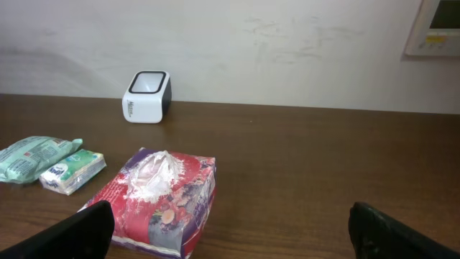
Prompt: Looking at this photo, what's the depth of the teal pouch at (x=27, y=157)?
Response: About 0.342m.

Prompt: Which direction, left or right, aligns the end effector with the teal pouch at (x=27, y=157)?
Response: Left.

